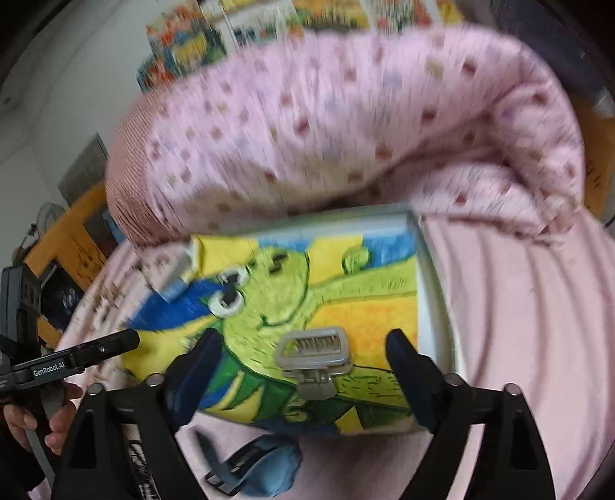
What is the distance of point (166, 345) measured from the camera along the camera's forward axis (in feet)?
0.86

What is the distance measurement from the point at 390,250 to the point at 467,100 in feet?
0.66

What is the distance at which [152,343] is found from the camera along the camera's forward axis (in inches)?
10.18

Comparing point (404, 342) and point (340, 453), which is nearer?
point (404, 342)

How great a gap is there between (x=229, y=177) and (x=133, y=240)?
35.1 cm

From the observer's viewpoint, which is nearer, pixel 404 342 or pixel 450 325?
pixel 404 342

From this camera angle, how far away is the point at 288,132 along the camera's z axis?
0.23 m

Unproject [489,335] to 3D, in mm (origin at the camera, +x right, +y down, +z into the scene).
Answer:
(163, 59, 153)

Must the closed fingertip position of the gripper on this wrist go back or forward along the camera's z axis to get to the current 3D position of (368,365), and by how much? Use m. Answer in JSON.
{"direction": "forward", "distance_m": 0.057}

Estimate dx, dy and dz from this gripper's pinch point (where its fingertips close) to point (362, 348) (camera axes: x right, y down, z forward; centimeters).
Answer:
(5.2, 3.6, 7.1)

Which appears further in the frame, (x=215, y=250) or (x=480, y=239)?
(x=215, y=250)

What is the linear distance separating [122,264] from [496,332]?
692mm

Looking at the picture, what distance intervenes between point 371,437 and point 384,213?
9.70 inches

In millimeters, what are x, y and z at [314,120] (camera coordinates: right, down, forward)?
(12, -152, 210)

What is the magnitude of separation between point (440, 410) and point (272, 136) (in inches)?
10.96

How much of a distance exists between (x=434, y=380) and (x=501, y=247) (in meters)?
0.24

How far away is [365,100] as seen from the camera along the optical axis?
18.0 cm

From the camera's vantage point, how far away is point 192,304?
0.31 metres

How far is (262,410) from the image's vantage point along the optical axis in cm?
17.7

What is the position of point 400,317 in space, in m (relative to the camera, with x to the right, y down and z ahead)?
(0.092, 0.048, 0.209)

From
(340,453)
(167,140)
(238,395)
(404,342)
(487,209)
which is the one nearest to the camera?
(404,342)

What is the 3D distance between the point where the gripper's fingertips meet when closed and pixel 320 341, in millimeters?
63

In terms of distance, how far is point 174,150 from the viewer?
0.31 meters

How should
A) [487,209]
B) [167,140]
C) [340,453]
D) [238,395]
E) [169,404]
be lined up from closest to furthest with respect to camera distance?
[169,404] < [340,453] < [238,395] < [487,209] < [167,140]

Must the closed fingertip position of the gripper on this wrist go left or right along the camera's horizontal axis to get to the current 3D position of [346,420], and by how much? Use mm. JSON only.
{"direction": "right", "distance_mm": 32}

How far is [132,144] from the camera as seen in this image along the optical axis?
1.130ft

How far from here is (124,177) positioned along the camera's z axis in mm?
355
